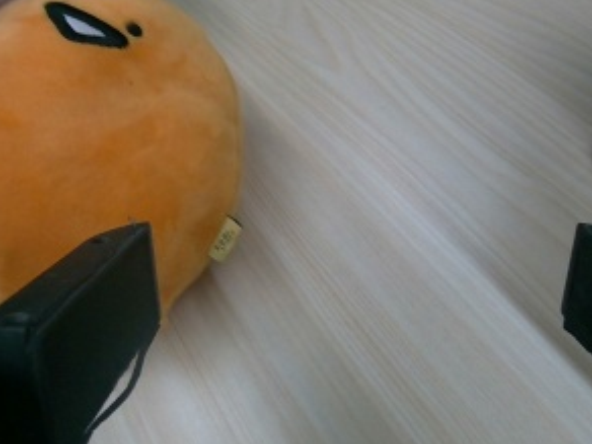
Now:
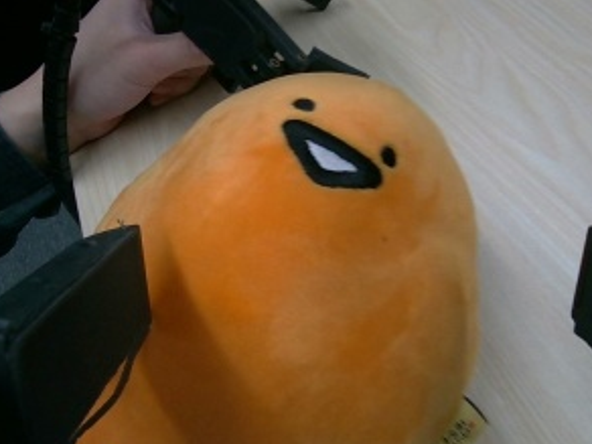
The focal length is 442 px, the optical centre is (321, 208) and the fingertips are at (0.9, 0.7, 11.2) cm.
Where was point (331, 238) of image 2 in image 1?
[81, 75]
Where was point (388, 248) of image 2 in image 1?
[134, 89]
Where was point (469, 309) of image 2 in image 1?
[217, 146]
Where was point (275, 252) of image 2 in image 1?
[34, 80]
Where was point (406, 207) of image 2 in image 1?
[151, 65]
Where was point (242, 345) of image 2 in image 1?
[12, 142]
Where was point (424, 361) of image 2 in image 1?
[172, 169]
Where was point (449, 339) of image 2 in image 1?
[195, 159]
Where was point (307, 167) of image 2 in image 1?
[61, 29]
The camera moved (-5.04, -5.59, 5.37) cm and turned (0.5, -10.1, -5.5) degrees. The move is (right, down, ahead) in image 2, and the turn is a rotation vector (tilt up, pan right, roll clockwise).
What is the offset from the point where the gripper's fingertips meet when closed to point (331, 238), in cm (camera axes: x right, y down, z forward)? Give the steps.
Match in image 1: (81, 75)
Lens distortion: small
With the camera's turn undone = (81, 75) rotated by (-0.5, 10.1, 5.5) degrees = (187, 71)
Disparity in y = 71 - 238 = -167 px
Pixels from centre = 71 - 208 = -137 px
Depth = (focal length * move down - pixels from centre * move ahead) / disparity = (442 * (-5.59) - (-137) * 5.37) / (-167) = (-2470.78 - (-735.69)) / (-167) = -1735.09 / (-167) = 10.4 cm
Right of the camera = (x - centre x) * depth / focal length = (331 - 321) * 10.4 / 442 = 0.2 cm
Down from the camera = (y - centre y) * depth / focal length = (238 - 208) * 10.4 / 442 = 0.7 cm
Offset = (right, down, depth) - fingertips = (0.2, 0.7, 10.4) - (0.9, 0.7, 11.2) = (-0.7, 0.0, -0.8) cm
If I closed now, would that point be between the fingertips? yes
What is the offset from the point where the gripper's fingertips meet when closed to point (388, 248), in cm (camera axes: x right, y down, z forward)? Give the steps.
Match in image 1: (134, 89)
Lens distortion: small
With the camera's turn undone = (134, 89) rotated by (-0.5, 10.1, 5.5) degrees = (232, 87)
Disparity in y = 87 - 248 = -161 px
Pixels from centre = 87 - 208 = -121 px
Depth = (focal length * move down - pixels from centre * move ahead) / disparity = (442 * (-5.59) - (-121) * 5.37) / (-161) = (-2470.78 - (-649.77)) / (-161) = -1821.01 / (-161) = 11.3 cm
Right of the camera = (x - centre x) * depth / focal length = (388 - 321) * 11.3 / 442 = 1.7 cm
Down from the camera = (y - centre y) * depth / focal length = (248 - 208) * 11.3 / 442 = 1.0 cm
Offset = (right, down, depth) - fingertips = (1.7, 1.0, 11.3) - (0.9, 0.7, 11.2) = (0.8, 0.3, 0.1) cm
If I closed now, would that point be between the fingertips? yes
